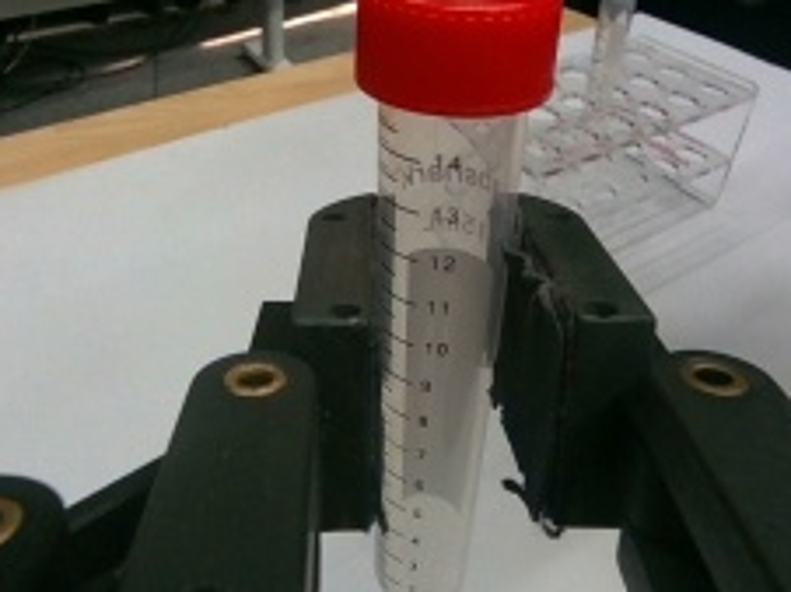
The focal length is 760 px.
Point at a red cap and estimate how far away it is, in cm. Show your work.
Location: (456, 15)
Endpoints: (359, 30), (554, 46)
Size in pixels = √((554 - 359)² + (46 - 30)²) = 196 px
Real size ≈ 1.9 cm
Depth = focal length × real size / size in pixels = 760 × 1.9 / 196 = 7.4 cm
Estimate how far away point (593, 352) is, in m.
0.074
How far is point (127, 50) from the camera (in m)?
2.047
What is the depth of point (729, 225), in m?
0.408
